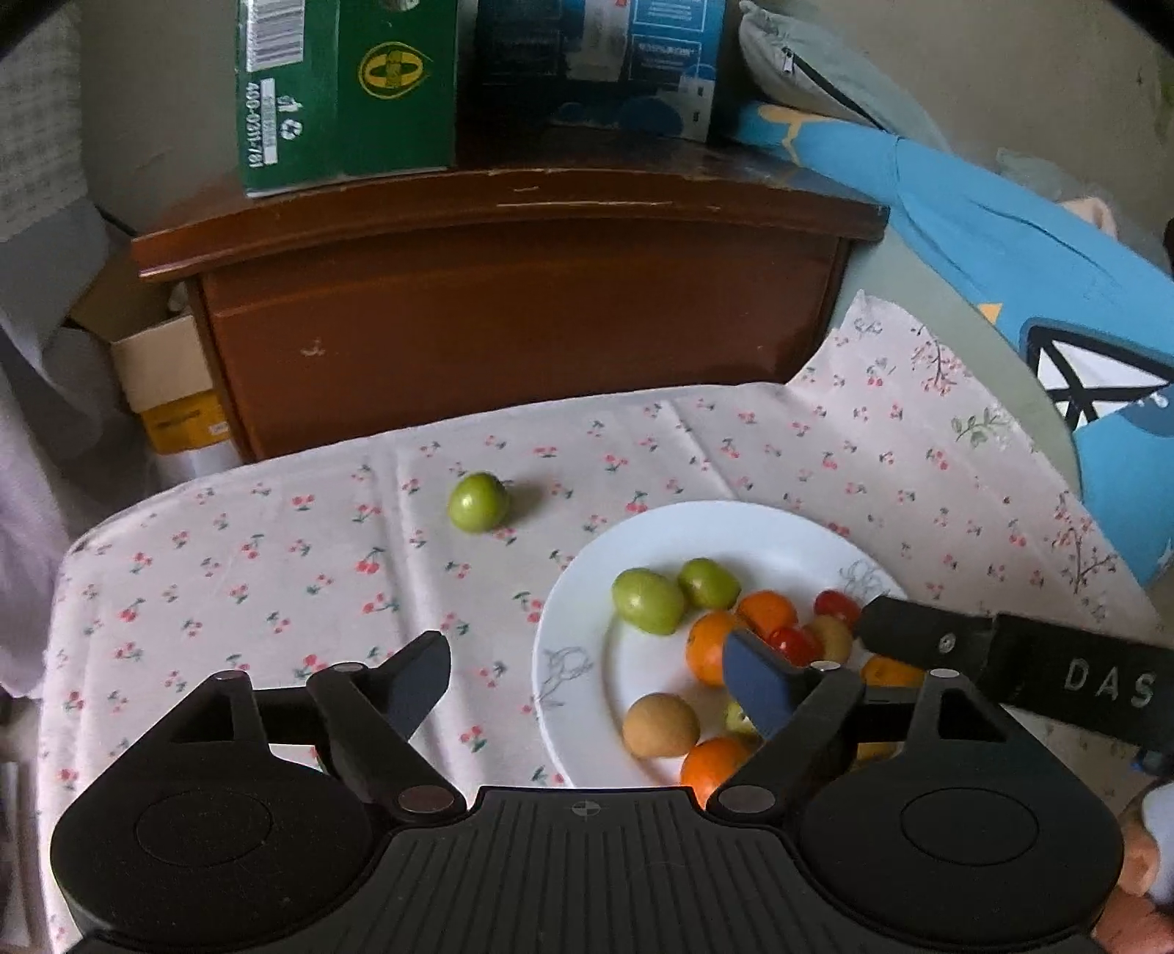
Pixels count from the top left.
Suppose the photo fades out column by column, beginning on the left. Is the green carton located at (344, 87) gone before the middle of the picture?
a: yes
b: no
a

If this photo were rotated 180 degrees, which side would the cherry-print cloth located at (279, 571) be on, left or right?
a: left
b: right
b

